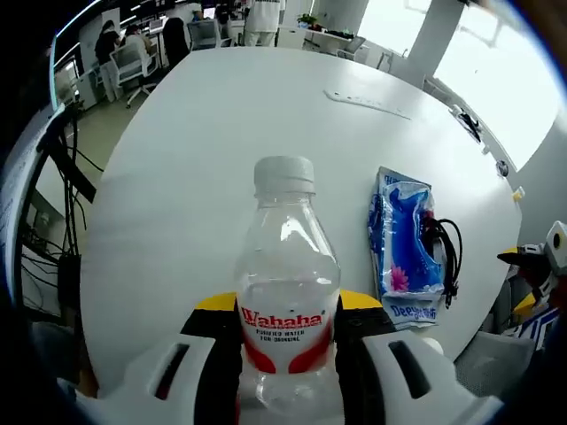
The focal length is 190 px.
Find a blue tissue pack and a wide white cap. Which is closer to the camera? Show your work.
Blue tissue pack: at (408, 276), depth ≈ 15.9 cm
Wide white cap: at (280, 174), depth ≈ 8.5 cm
Compare the depths: 8.5 < 15.9
Closer to the camera: wide white cap
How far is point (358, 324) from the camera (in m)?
0.068
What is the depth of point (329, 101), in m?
0.363
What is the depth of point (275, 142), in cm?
25.7
